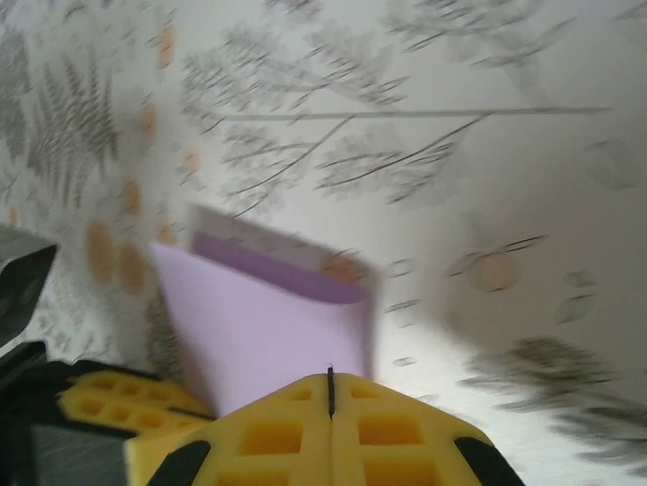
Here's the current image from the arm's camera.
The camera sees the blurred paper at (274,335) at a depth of 14.9 centimetres.
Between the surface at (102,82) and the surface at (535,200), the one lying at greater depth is the surface at (102,82).
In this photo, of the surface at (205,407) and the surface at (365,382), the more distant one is the surface at (205,407).
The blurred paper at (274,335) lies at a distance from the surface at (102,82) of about 17.8 centimetres.
